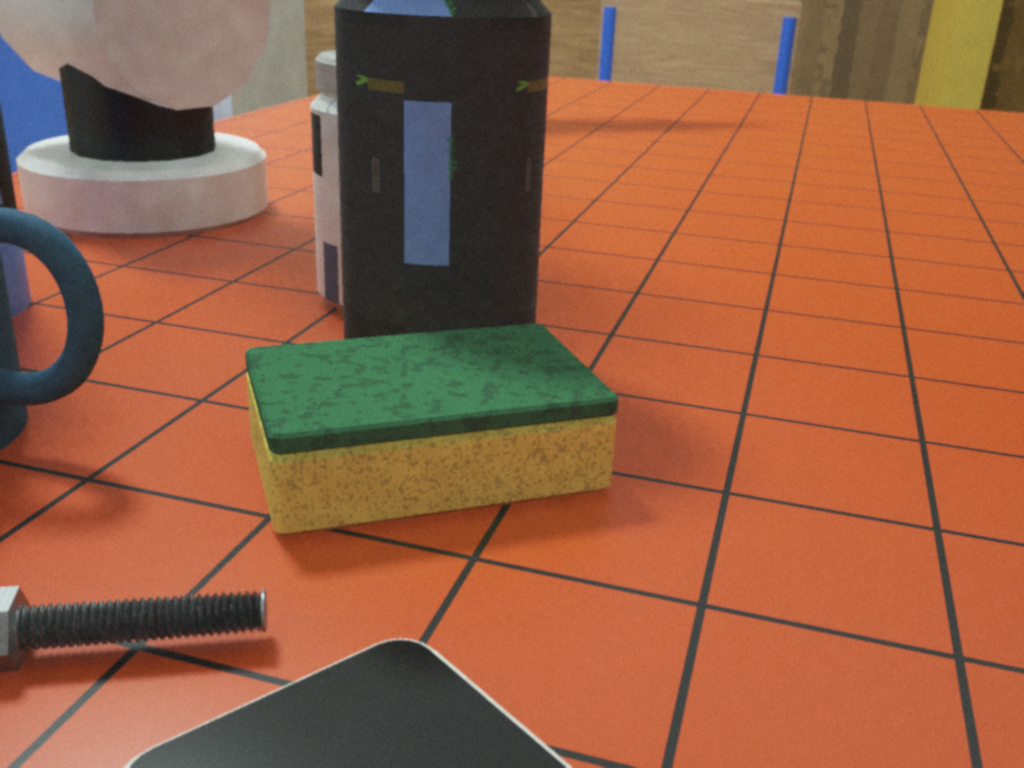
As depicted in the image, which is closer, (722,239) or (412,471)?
(412,471)

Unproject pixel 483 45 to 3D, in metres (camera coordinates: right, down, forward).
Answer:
(-0.009, -0.106, 0.313)

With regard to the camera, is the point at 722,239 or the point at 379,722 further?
the point at 722,239

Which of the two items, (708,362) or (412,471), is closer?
(412,471)

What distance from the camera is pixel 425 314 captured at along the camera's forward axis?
0.346m

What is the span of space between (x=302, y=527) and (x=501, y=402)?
0.063 m

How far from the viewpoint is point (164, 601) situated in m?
0.222

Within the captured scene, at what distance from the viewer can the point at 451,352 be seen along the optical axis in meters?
0.312

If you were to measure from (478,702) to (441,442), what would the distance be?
87 mm

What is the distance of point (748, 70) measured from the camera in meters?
2.146

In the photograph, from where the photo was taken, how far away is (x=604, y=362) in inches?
15.43

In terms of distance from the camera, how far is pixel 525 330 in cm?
33.2

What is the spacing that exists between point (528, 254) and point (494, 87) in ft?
0.203

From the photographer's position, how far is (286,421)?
263 millimetres

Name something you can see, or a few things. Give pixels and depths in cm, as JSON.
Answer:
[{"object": "sponge", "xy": [424, 425], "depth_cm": 26.8}]

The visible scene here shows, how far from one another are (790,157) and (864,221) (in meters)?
0.207

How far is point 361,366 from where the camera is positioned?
299mm

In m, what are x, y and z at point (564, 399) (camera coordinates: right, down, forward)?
(0.015, 0.004, 0.283)
